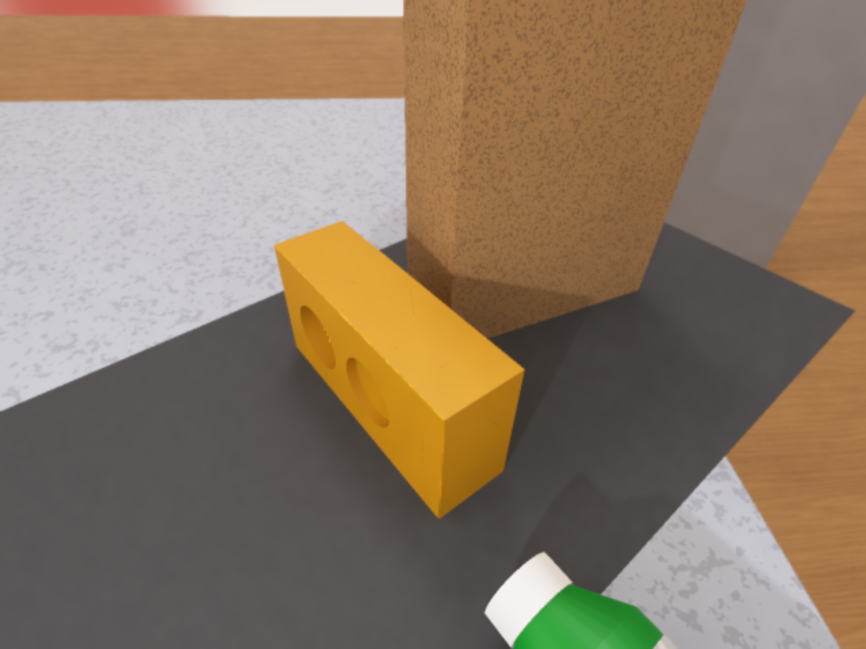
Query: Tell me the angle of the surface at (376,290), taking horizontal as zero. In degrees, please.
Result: 0
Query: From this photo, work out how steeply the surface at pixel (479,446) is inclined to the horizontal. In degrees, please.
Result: 90
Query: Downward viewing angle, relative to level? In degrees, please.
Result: 42
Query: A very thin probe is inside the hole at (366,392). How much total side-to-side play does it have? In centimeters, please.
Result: 4
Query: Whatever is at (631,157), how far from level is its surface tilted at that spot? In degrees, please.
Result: 90
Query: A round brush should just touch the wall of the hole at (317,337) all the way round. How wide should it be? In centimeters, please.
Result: 4
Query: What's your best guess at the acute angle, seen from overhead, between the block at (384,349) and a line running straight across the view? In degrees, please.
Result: 52
